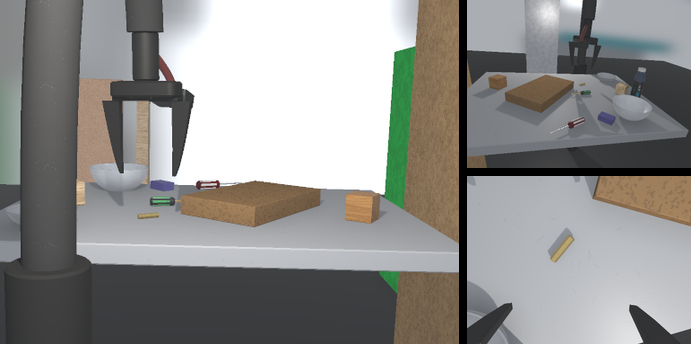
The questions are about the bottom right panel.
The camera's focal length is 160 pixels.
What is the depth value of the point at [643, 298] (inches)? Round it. Depth: 8 inches.
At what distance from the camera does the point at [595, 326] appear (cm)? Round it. Somewhere near 22 centimetres.
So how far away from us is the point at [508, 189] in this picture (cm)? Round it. Roughly 17 centimetres.
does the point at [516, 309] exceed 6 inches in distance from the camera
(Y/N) Y
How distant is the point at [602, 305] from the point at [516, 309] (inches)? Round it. 5 inches
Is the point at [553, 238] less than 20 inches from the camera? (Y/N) Y
